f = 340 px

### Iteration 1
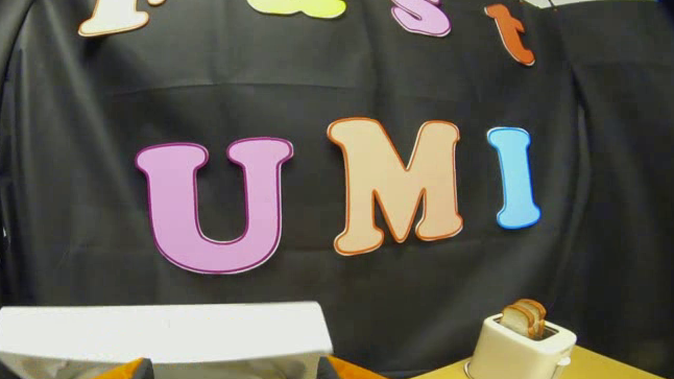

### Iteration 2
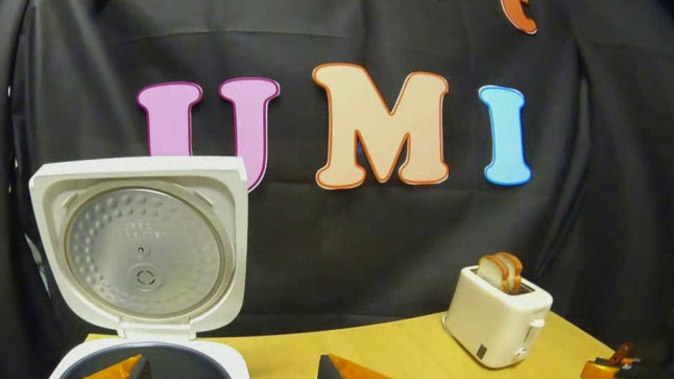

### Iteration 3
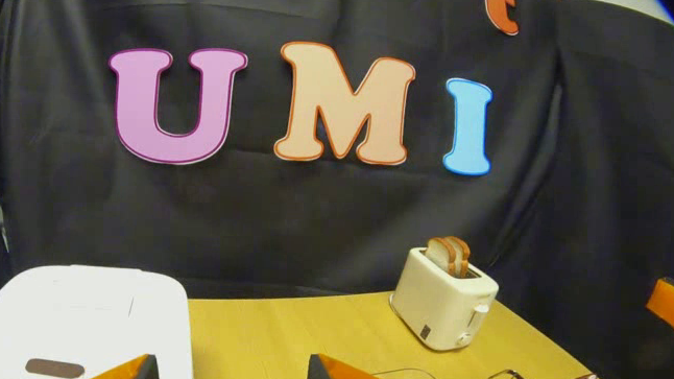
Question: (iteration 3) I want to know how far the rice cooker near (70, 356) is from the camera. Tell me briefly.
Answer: 6.4 inches or so.

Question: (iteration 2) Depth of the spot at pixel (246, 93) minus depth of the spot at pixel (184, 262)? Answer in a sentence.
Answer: I'd say 12.0 inches.

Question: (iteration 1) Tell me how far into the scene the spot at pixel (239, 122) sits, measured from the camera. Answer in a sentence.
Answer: It's 23.0 inches away.

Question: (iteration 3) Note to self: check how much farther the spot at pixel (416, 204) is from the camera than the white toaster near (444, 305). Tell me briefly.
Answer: Roughly 11.6 inches farther from the camera.

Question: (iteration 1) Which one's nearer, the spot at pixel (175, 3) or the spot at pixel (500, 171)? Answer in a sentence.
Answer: The nearer one is the spot at pixel (175, 3).

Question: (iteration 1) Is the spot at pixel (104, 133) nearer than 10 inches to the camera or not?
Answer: Nope.

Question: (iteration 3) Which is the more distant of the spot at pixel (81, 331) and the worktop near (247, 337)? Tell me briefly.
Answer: Probably the worktop near (247, 337).

